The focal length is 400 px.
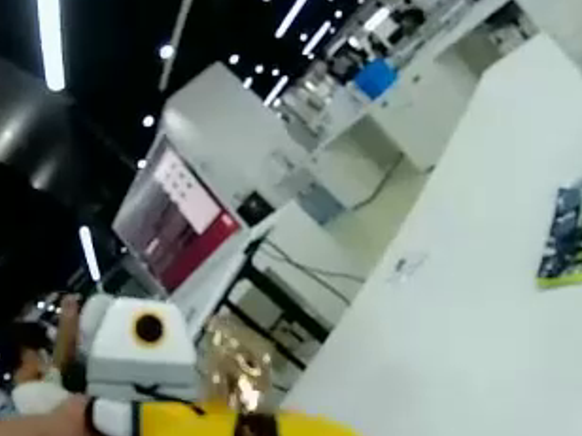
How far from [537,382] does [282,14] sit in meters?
5.993

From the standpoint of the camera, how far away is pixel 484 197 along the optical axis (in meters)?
0.529

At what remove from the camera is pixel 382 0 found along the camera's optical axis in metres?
5.078

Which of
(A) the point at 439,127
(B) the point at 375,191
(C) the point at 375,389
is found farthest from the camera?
(B) the point at 375,191

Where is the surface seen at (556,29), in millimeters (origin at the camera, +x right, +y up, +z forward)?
(206, 146, 227)

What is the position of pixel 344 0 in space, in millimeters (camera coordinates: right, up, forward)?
(864, 3284, 5313)

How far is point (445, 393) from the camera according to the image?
30.8 cm

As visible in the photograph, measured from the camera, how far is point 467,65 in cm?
271.6

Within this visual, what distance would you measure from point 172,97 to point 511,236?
497.5cm

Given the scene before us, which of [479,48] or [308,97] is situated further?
[308,97]

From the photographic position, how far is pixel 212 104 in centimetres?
491.8

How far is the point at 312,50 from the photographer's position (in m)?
5.584

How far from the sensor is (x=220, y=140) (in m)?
4.808

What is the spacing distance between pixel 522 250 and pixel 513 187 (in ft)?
0.457

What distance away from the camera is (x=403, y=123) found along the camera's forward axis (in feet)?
9.890

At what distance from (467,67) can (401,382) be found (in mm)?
2981

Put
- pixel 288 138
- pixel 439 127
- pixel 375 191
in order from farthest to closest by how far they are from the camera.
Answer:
pixel 288 138
pixel 375 191
pixel 439 127

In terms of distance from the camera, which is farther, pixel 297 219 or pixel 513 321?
pixel 297 219

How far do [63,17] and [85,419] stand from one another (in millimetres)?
2528

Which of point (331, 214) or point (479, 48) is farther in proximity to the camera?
point (331, 214)

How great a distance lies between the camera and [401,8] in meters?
4.966

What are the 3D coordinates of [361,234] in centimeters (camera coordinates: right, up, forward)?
(60.5, -14.2, 334.2)

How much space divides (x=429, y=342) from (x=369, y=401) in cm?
9.0
